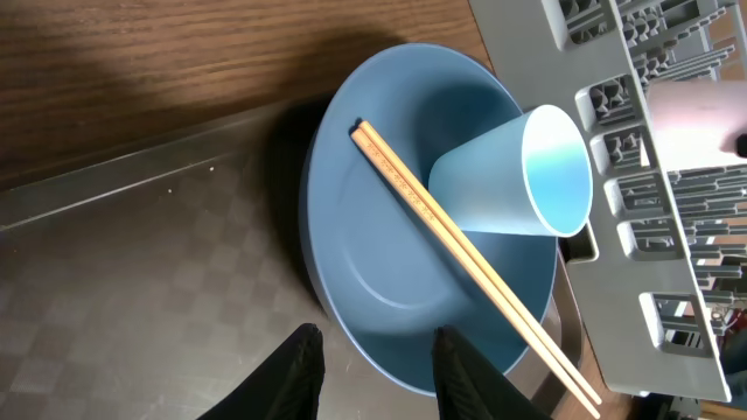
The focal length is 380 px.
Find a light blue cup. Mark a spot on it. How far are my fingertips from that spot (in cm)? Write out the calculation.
Where the fingertips would meet: pixel (372, 344), depth ≈ 9.5 cm
Light blue cup: pixel (509, 182), depth ≈ 20.3 cm
Forward = object depth - fingertip depth = 20.3 - 9.5 = 10.8 cm
Right of the fingertips ≈ 7.2 cm
Down from the fingertips ≈ -4.9 cm
Straight-line distance = sqrt(forward^2 + right^2 + down^2) = sqrt(10.8^2 + 7.2^2 + (-4.9)^2) = 13.9 cm
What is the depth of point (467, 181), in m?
0.231
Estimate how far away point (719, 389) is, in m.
0.324
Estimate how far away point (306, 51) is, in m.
0.230
